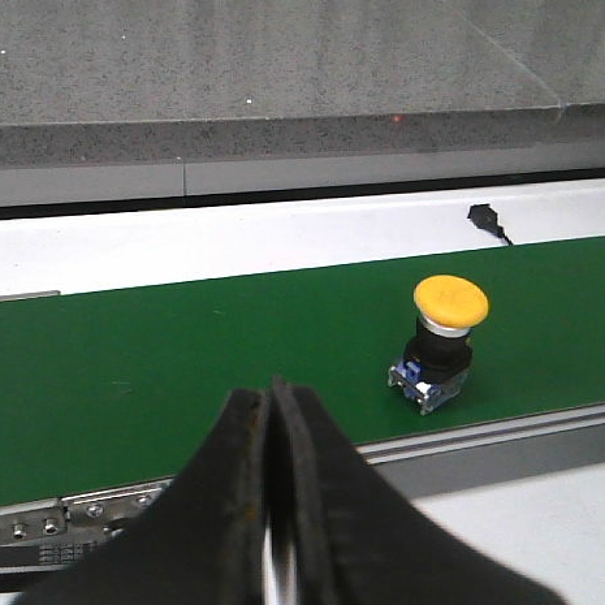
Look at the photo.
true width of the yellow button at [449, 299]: 3.8 centimetres.
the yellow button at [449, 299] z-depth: 33.5 centimetres.
